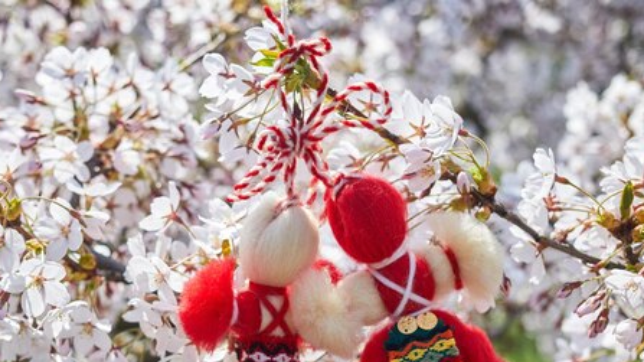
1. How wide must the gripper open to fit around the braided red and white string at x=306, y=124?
Best guess: 5.6 centimeters.
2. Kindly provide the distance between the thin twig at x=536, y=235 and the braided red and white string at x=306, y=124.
Close to 12.4 centimeters.
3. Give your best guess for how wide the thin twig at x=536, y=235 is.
About 0.4 centimeters.
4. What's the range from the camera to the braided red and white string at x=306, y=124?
That's 67.1 centimeters.
